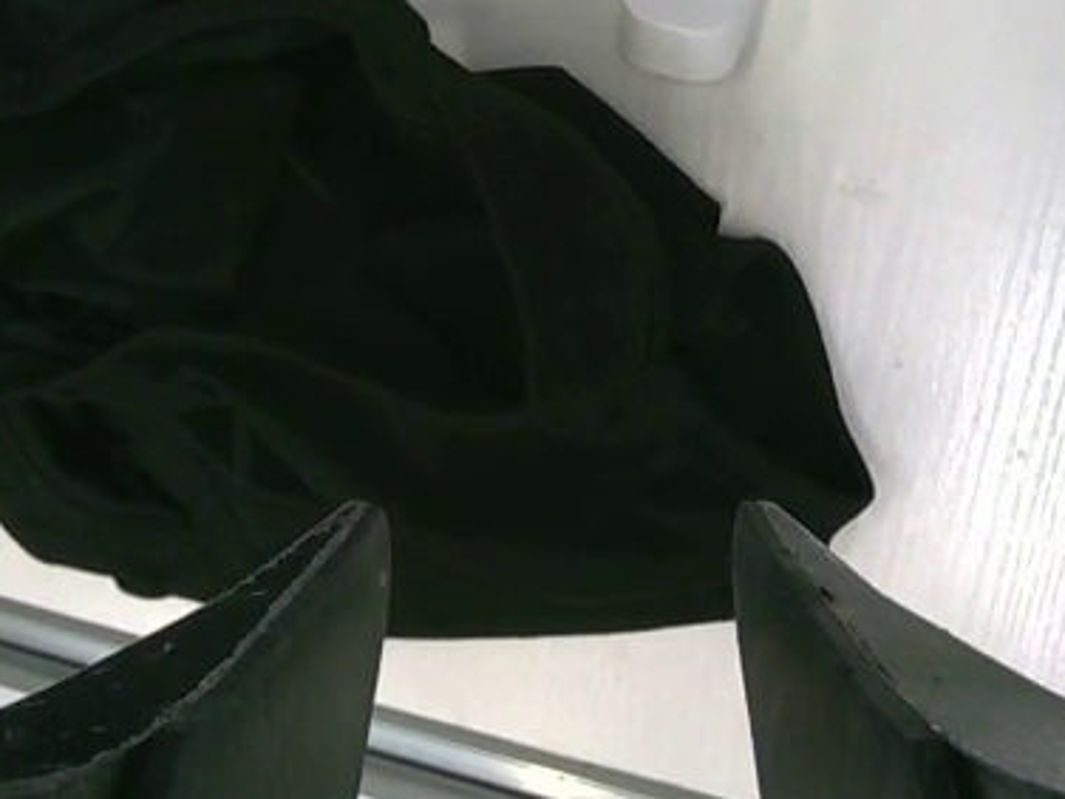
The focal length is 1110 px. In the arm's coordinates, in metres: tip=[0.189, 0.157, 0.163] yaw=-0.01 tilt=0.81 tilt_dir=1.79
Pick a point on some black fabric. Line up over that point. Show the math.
Black fabric: at (242, 262)
Where the gripper would land: (681, 412)
Offset right in the picture ≈ -0.097 m
Offset up in the picture ≈ 0.035 m
Picture right, in the arm's axes = (cos(yaw), sin(yaw)) = (cos(-0.01), sin(-0.01)) = (1.000, -0.010)
Picture up, in the arm's axes = (-sin(yaw), cos(yaw)) = (0.010, 1.000)
Move = offset right × picture right + offset up × picture up = -0.097 × (1.000, -0.010) + 0.035 × (0.010, 1.000) = (-0.097, 0.036) m
Target = tip + move = (0.189, 0.157) + (-0.097, 0.036) = (0.092, 0.193) m
Distance to move = √((-0.097)² + 0.036²) = 0.103 m
Lined up already (within 0.02 m)? 0.103 ≥ 0.02, so no
